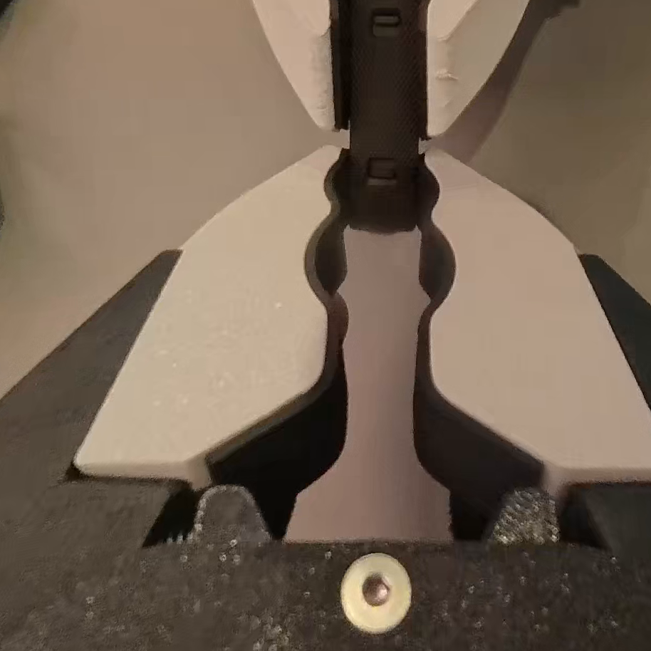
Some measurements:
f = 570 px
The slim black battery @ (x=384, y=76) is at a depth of 0.107 m.
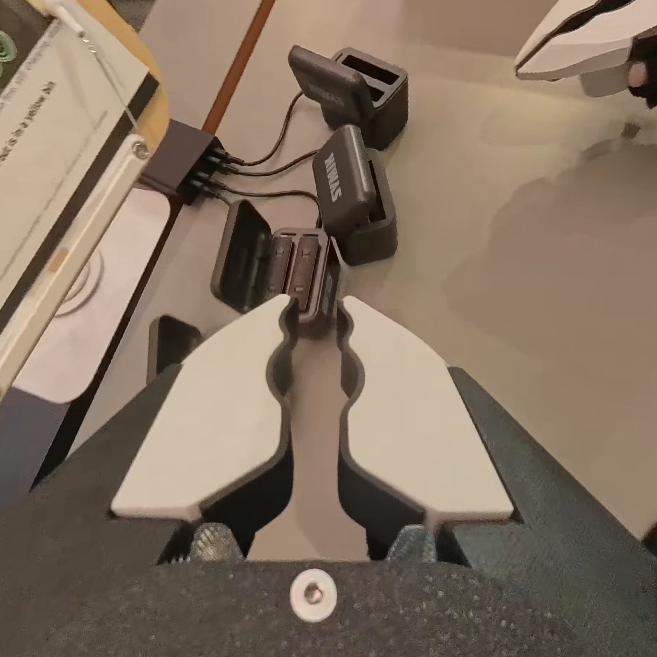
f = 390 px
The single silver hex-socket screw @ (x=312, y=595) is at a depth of 0.052 m.
